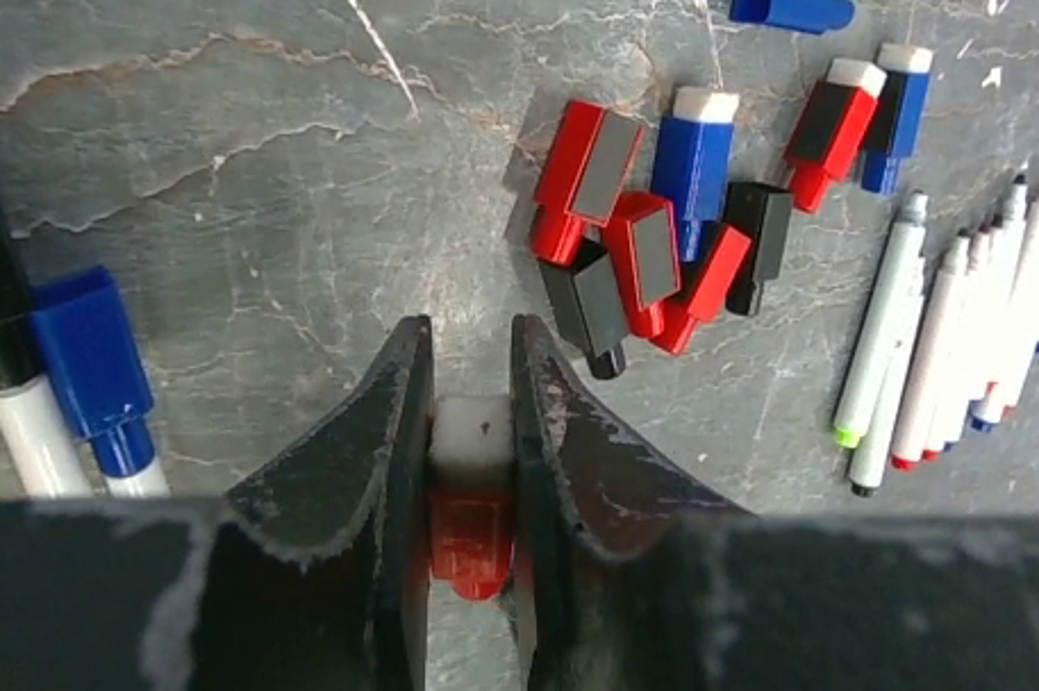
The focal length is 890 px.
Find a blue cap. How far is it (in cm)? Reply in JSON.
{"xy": [80, 319], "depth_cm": 13.4}
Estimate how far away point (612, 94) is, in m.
0.20
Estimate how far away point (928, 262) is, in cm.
29.0
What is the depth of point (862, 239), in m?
0.27
